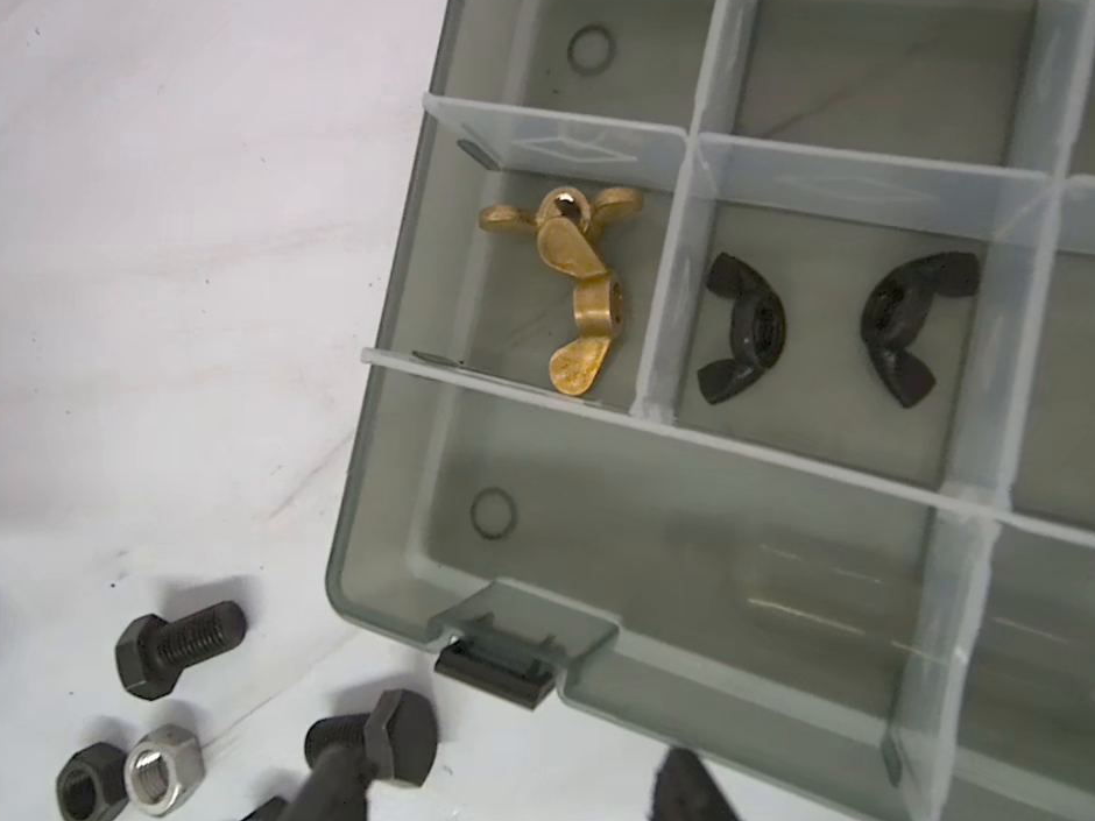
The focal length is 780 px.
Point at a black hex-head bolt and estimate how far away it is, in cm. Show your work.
Location: (181, 646)
Opposite edges: (120, 678), (231, 601)
Span in the image = √((231 − 120)² + (678 − 601)²) = 135 px
Real span ≈ 4.4 cm
Distance from the camera = focal length × real span ÷ span in the image = 780 × 4.4 ÷ 135 = 25.4 cm
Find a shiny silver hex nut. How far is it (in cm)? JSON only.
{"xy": [163, 770], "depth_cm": 28.2}
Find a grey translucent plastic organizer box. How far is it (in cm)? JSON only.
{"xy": [378, 472], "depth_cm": 22.2}
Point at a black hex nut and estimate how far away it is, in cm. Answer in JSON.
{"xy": [90, 786], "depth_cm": 28.7}
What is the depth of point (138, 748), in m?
0.273
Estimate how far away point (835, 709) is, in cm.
21.0
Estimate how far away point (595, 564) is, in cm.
23.6
